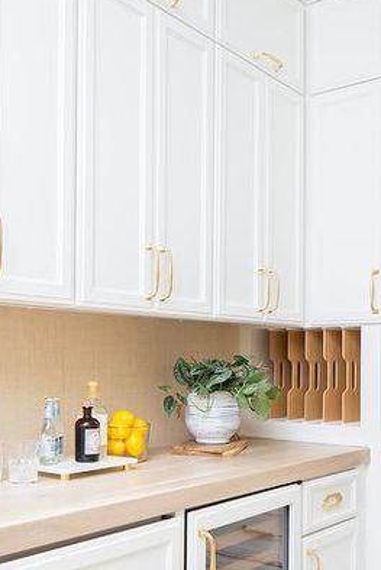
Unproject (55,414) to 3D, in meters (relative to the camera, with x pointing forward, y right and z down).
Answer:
(1.95, -0.37, 0.36)

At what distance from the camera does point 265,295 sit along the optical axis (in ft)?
8.43

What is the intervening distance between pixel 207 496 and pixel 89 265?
0.68 meters

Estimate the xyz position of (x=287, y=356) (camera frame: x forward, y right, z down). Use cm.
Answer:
(294, 40, 30)

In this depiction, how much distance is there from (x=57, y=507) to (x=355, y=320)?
1.54 meters

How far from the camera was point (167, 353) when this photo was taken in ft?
8.81

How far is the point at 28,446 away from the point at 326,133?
5.61 feet

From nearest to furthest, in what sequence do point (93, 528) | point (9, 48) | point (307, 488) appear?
point (93, 528) → point (9, 48) → point (307, 488)

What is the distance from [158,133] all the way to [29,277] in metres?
0.65

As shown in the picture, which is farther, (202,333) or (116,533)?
(202,333)

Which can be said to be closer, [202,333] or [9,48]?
[9,48]

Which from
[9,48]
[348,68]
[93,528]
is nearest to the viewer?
[93,528]

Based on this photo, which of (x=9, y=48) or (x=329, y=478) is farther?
(x=329, y=478)

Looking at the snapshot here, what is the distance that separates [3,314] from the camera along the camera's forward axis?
207cm

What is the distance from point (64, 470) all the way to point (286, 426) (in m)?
1.30

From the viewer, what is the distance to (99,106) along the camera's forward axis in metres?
1.95

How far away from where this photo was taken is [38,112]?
1782mm

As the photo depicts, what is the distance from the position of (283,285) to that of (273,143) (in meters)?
0.52

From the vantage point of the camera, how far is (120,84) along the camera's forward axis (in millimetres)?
2024

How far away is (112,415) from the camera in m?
2.30

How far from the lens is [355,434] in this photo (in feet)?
8.75

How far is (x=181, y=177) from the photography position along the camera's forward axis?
2.23 meters

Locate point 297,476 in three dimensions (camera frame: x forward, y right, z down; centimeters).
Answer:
(218, 34, 60)
